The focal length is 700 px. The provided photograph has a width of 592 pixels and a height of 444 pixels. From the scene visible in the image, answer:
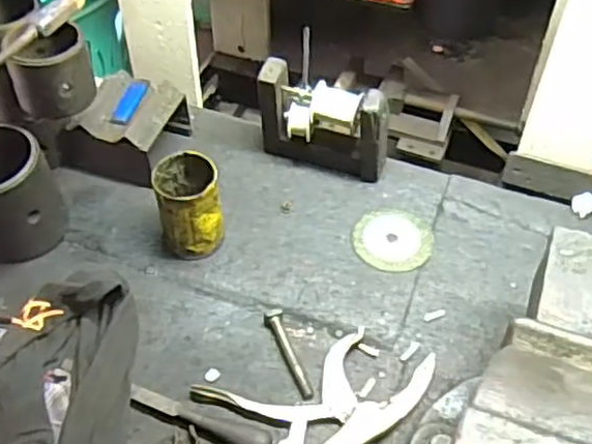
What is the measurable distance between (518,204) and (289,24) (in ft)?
5.927

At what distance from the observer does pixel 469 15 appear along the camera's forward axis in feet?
8.166

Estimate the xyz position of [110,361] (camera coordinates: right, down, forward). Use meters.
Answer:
(-0.200, 0.150, 0.754)

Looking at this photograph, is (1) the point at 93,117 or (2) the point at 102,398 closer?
(2) the point at 102,398

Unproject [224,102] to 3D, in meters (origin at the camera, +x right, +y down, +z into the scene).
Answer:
(-0.161, -0.266, 1.557)

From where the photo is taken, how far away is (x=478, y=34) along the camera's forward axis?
250.7cm

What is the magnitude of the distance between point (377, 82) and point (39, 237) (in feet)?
2.240

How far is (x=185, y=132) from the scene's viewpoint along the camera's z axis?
3.266 feet

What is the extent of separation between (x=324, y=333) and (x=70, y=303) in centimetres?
29.0

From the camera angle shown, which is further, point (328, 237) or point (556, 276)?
point (328, 237)

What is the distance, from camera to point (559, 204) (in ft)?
2.986

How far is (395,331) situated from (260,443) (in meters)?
0.203

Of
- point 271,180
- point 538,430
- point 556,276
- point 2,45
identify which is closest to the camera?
point 538,430

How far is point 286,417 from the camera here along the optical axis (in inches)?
28.22

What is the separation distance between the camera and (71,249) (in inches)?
34.17

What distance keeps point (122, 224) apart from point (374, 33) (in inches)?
74.90

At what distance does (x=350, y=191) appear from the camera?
3.061 feet

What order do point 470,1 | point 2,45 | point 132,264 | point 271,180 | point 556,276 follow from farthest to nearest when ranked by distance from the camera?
point 470,1 > point 271,180 > point 132,264 > point 2,45 > point 556,276

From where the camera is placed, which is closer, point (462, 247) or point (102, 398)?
point (102, 398)

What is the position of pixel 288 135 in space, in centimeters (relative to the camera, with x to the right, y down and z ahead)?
(-1.0, -11.4, 91.7)

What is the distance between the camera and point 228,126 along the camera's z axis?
0.995 m

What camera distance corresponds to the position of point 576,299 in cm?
64.6

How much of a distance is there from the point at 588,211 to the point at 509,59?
5.453 feet
